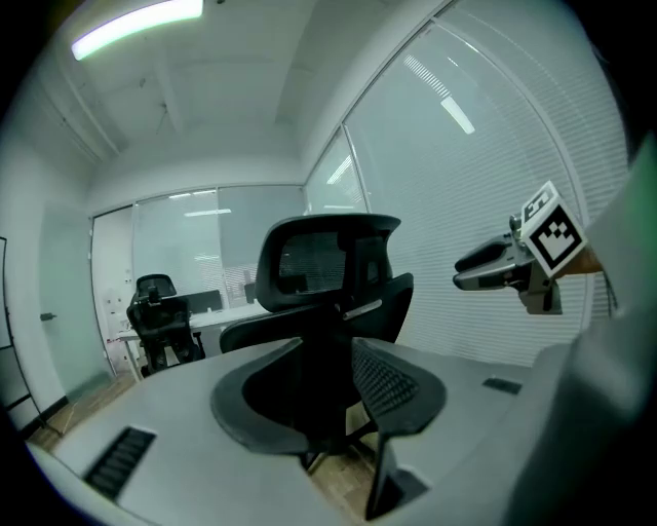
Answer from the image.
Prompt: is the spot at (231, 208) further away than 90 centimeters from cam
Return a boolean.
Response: True

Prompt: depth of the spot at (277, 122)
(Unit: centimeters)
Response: The camera is 224.1 centimeters from the spot at (277, 122).

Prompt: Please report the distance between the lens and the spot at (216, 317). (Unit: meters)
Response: Roughly 1.265 meters from the viewpoint.

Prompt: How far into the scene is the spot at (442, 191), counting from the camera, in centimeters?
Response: Somewhere near 66.9 centimeters.

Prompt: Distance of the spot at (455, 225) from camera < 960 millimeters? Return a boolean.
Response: True

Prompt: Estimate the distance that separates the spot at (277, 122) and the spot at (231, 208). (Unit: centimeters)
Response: My estimate is 196.0 centimeters.

